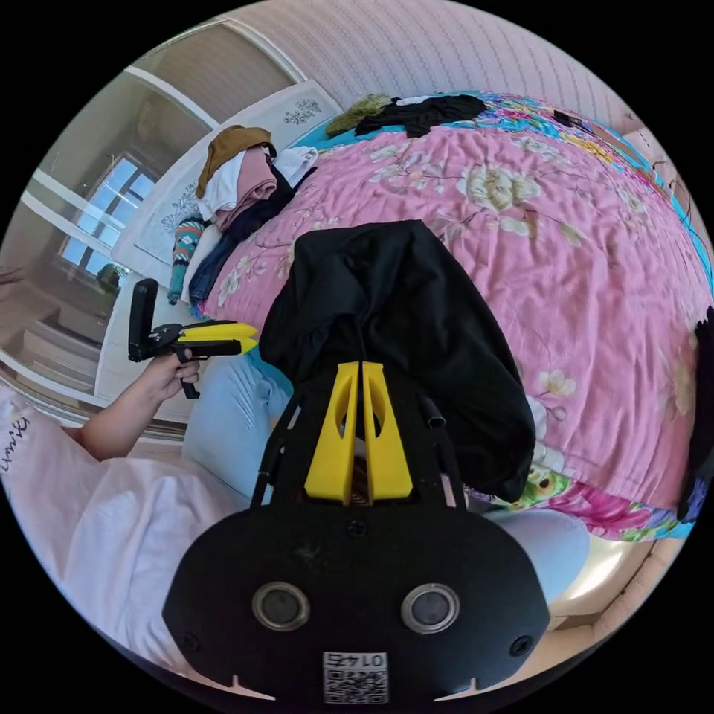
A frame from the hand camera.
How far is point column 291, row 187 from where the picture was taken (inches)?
18 in
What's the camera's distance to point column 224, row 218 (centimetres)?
41 cm
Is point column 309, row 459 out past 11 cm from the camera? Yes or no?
no
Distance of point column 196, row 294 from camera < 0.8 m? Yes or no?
yes
